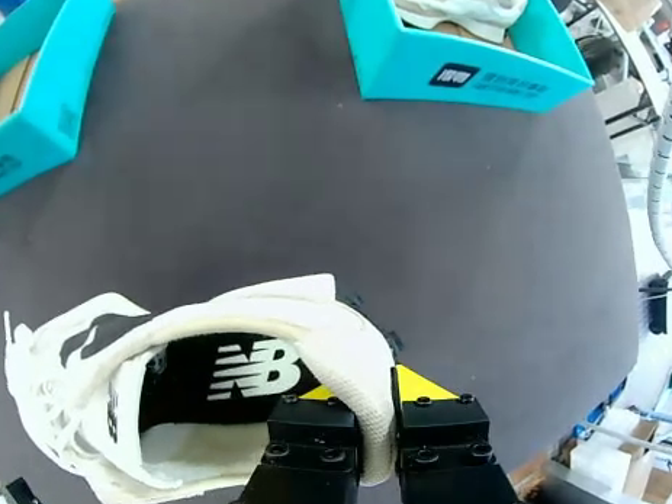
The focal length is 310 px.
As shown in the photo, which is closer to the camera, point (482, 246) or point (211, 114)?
point (211, 114)

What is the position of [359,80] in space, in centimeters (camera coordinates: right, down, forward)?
(2.5, -23.2, 36.8)

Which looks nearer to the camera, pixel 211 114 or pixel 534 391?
pixel 211 114

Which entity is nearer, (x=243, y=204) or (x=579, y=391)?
(x=243, y=204)

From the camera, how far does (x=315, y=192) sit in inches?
13.84

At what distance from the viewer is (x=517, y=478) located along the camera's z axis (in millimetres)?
1205

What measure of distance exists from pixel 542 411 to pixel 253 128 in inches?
24.92

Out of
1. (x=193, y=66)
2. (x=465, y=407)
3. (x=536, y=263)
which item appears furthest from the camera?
(x=536, y=263)

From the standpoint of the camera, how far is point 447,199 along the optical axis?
1.260ft

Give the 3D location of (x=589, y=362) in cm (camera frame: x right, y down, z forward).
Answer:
(50.1, 22.6, 42.6)

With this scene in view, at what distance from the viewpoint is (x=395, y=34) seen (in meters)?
0.24

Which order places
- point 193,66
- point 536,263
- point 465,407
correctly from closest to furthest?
point 465,407
point 193,66
point 536,263

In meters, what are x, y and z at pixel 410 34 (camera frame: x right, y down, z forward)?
(0.064, -0.216, 0.239)

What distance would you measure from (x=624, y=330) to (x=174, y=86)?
0.99 m

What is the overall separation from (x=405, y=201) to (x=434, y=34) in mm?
206

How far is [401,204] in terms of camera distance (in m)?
0.37

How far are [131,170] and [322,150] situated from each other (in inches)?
9.70

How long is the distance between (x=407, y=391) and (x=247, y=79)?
39.7cm

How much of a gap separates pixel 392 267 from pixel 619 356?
63.3 cm

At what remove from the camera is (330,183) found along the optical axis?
356 mm

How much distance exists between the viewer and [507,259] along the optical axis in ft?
1.30

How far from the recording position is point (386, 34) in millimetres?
260

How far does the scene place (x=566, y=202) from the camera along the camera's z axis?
43.6 cm
